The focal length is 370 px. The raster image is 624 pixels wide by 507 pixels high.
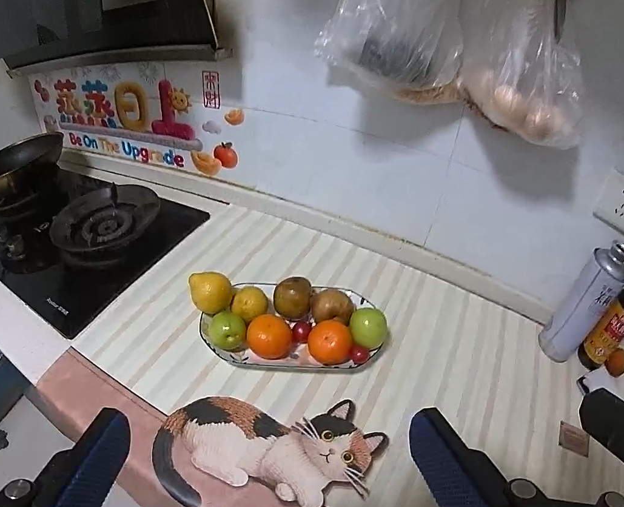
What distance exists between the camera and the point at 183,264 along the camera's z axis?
66.9 cm

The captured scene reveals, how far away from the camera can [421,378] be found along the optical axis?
527 millimetres

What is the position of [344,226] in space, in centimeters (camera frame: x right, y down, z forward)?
(6.5, -5.4, 74.5)

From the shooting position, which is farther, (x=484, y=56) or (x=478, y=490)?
(x=484, y=56)

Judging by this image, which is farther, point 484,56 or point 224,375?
point 224,375

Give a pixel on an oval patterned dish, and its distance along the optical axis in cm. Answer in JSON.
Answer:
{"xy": [301, 354], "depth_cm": 52.9}

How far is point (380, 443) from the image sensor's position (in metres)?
0.441

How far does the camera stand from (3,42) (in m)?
0.480

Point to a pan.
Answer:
[13,166]

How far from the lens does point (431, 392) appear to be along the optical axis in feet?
1.668

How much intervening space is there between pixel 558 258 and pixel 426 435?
632 millimetres

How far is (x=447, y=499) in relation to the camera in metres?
0.080

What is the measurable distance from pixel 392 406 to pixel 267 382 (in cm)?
18.1

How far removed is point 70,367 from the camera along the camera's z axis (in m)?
0.467

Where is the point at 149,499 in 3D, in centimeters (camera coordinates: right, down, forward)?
(-23.5, 36.0, 42.3)

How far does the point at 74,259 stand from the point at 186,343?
1.092 feet

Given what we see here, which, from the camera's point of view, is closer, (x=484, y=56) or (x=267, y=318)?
(x=484, y=56)

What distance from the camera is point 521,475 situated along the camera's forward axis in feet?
1.331

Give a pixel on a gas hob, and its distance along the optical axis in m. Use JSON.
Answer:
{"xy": [82, 245], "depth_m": 0.649}

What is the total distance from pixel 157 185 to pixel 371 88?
590 mm
